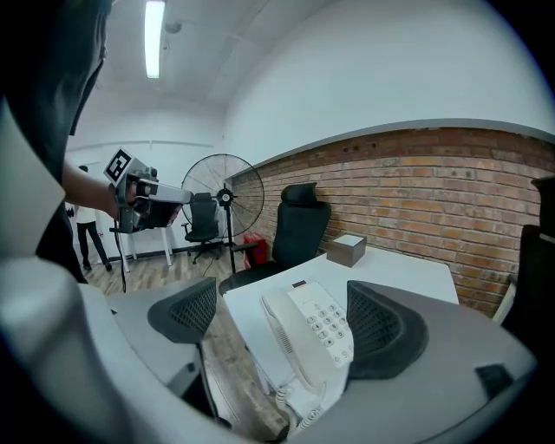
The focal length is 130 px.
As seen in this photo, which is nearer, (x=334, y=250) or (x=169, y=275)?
(x=334, y=250)

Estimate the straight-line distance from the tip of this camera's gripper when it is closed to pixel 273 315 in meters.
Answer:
0.167

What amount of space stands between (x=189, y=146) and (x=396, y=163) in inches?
120.44

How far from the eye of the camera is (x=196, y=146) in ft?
7.097

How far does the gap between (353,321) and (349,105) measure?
3.174 ft

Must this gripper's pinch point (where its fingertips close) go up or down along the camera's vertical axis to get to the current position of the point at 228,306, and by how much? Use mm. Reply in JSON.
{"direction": "down", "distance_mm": 186}

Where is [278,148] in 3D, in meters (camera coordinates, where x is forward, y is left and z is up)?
(1.117, 0.004, 0.645)

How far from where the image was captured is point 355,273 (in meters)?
0.461

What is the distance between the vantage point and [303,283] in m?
0.324

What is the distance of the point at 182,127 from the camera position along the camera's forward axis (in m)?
1.927

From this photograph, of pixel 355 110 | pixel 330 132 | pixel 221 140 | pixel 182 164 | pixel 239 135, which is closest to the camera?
pixel 355 110

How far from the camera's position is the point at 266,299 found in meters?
0.249

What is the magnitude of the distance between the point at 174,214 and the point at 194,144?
282.2cm

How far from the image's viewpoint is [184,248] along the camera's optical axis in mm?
2244

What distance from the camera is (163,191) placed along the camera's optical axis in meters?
0.176

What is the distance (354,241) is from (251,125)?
174.4 centimetres

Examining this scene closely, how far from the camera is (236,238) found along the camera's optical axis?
2601mm

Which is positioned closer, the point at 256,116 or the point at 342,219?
the point at 342,219

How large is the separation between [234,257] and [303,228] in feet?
5.432

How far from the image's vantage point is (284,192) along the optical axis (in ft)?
3.601

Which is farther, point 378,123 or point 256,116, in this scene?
point 256,116

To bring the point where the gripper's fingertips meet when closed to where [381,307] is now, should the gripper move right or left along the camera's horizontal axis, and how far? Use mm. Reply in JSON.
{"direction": "right", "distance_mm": 59}

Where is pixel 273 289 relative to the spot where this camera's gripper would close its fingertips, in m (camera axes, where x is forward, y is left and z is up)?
(0.170, 0.006, -0.104)

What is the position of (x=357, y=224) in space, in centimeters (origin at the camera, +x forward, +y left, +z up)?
(77.9, -50.5, -2.9)

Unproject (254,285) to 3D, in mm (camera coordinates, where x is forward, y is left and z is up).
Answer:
(412, 83, -222)

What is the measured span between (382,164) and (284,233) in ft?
2.816

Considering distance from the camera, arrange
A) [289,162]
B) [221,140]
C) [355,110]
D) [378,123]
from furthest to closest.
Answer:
[221,140], [289,162], [355,110], [378,123]
